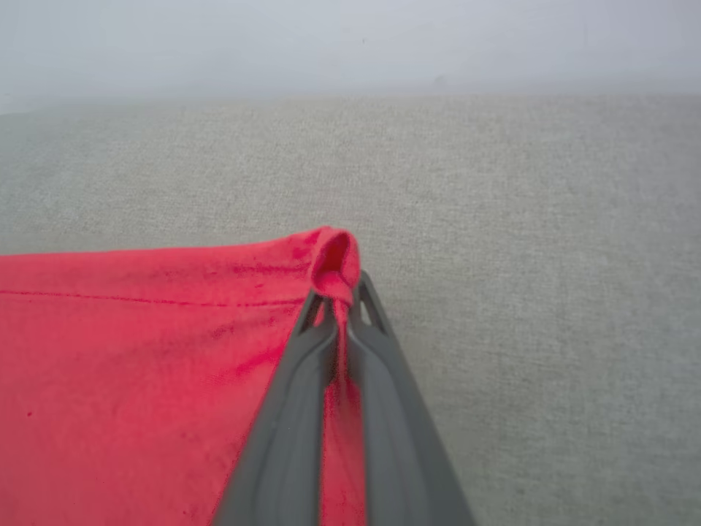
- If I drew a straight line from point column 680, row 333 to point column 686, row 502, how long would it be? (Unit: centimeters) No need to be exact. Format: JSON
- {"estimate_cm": 8}
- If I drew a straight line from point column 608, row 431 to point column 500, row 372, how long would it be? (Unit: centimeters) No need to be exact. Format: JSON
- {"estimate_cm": 5}
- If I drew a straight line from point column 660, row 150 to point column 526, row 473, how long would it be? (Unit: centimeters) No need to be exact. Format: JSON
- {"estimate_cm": 22}
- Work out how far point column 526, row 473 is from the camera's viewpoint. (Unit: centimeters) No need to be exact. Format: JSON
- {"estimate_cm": 16}
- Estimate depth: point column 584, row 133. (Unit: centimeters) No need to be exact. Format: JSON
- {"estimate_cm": 25}
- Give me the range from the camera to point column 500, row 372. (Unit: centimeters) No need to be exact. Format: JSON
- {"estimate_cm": 18}
